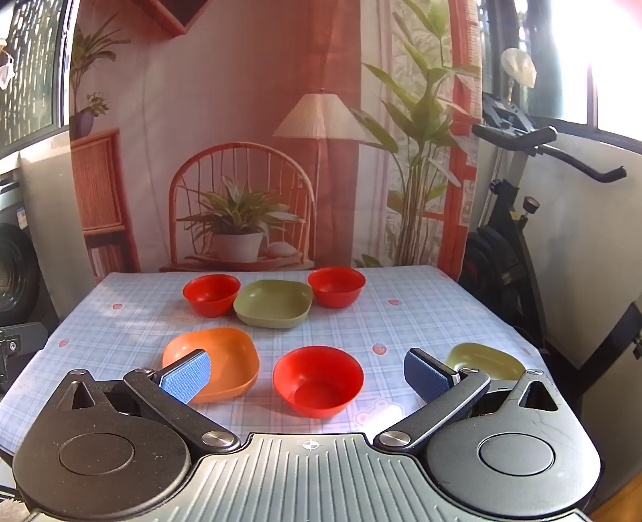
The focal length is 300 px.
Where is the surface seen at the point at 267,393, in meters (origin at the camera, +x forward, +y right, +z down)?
(0.413, -0.059, 0.164)

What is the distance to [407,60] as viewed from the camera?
624mm

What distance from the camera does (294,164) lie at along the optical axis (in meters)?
0.751

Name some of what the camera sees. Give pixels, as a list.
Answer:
- orange plate [213,361]

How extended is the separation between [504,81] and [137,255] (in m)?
1.677

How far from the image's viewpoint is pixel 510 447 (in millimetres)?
46

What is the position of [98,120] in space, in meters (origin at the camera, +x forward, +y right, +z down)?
(0.609, -0.600, -0.457)

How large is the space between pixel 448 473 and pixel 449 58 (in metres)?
0.966

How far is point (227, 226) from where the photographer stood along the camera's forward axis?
815 millimetres

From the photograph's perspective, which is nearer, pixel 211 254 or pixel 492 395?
pixel 492 395

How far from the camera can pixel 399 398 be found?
0.402m

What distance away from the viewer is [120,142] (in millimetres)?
654

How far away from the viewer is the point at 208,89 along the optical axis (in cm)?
63.0

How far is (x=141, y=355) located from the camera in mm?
464

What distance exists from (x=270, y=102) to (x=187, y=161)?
26.9 centimetres

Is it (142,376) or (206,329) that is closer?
(142,376)

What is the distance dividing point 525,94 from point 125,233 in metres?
1.830

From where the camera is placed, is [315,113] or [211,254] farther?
[211,254]
